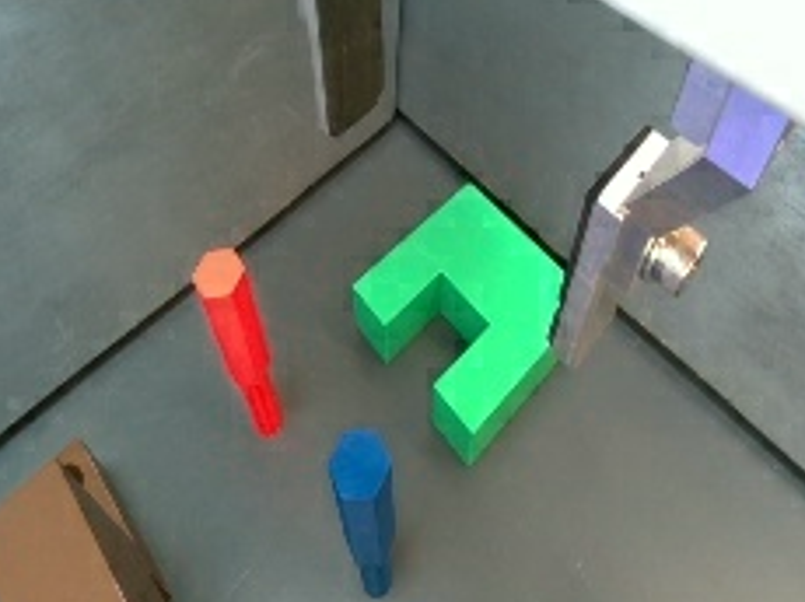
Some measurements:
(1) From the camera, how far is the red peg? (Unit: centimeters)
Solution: 24.9
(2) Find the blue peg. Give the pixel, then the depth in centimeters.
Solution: <365, 516>, 20.0 cm
